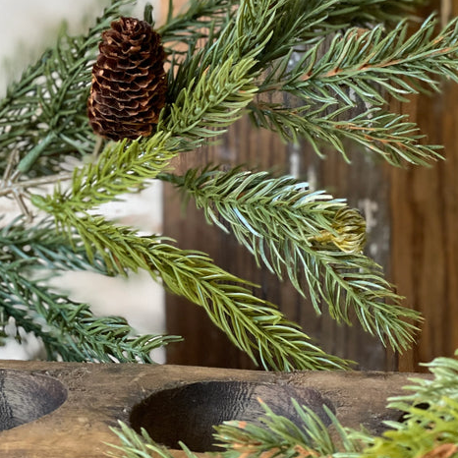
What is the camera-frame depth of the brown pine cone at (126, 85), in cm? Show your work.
Edge pixels: (136, 18), (117, 140)
Actual span across the view ≈ 5.0 cm
Span in the image = √((136 − 117)² + (140 − 18)²) = 123 px
Focal length ≈ 2240 px
Depth = focal length × actual span / span in the image = 2240 × 5.0 / 123 = 91.1 cm
